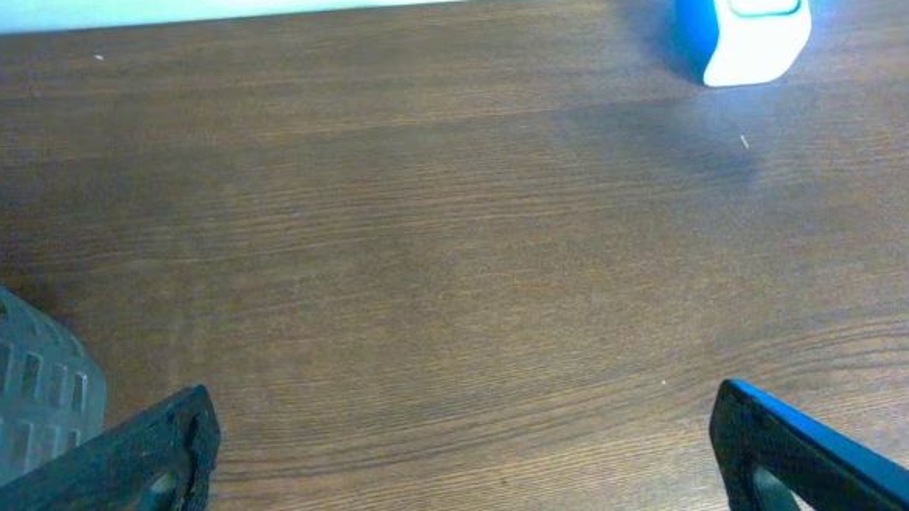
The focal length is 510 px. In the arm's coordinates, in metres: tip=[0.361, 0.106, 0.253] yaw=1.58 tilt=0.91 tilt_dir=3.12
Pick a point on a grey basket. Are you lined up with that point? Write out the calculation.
Grey basket: at (36, 379)
Going straight down, the gripper lands at: (446, 460)
Error right in the image ~ -0.215 m
Error up in the image ~ 0.032 m
Image right, in the arm's axes = (cos(yaw), sin(yaw)) = (cos(1.58), sin(1.58)) = (-0.009, 1.000)
Image up, in the arm's axes = (-sin(yaw), cos(yaw)) = (-1.000, -0.009)
Move = error right * image right + error up * image up = -0.215 * (-0.009, 1.000) + 0.032 * (-1.000, -0.009) = (-0.030, -0.215) m
Target = tip + move = (0.361, 0.106) + (-0.030, -0.215) = (0.331, -0.109) m
Length of the move = sqrt((-0.030)**2 + (-0.215)**2) = 0.217 m
Lined up (within 0.02 m)? 0.217 >= 0.02, so no
